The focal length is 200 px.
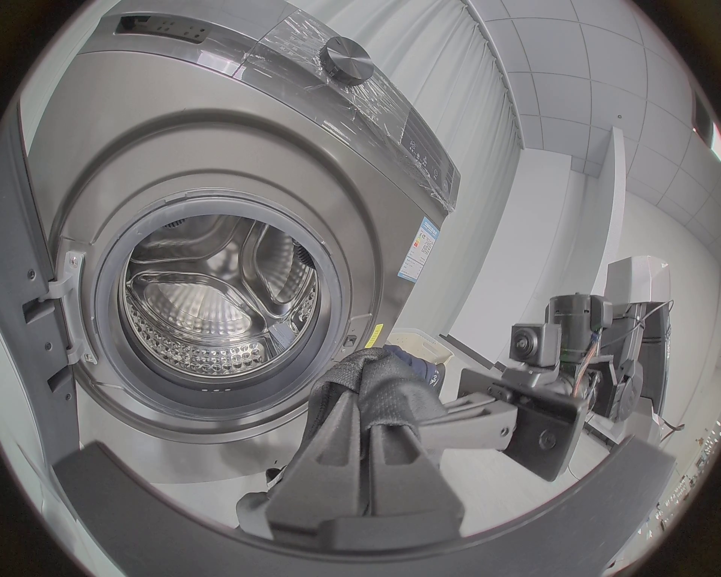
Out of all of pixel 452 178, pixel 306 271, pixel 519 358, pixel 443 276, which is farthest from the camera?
pixel 443 276

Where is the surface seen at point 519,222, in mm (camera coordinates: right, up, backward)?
(1915, 789, -1863)

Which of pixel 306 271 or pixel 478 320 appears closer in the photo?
pixel 306 271

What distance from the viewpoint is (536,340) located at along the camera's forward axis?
10.5 cm

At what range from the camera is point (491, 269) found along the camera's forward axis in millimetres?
2047

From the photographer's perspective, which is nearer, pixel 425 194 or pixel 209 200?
pixel 209 200

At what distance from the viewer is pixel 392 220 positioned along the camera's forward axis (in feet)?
0.892

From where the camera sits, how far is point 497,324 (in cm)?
195.5

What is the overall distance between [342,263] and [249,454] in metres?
0.446

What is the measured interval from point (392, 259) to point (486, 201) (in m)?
1.893

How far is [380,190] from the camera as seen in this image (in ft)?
0.777

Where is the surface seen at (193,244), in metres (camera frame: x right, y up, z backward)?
(-0.373, 0.097, -0.347)

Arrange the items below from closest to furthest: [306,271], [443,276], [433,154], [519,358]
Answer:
[519,358] < [433,154] < [306,271] < [443,276]

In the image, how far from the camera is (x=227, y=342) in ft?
1.520

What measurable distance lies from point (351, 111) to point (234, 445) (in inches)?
21.54

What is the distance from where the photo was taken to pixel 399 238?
0.971 ft

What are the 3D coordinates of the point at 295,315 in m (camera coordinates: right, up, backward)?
(-0.202, -0.087, -0.587)

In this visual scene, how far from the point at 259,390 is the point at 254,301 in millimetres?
277

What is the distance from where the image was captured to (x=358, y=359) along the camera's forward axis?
0.311 ft

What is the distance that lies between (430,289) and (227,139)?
1607 mm

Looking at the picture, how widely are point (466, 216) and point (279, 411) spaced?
5.725 feet

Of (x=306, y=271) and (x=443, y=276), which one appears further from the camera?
(x=443, y=276)

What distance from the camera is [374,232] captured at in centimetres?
26.6
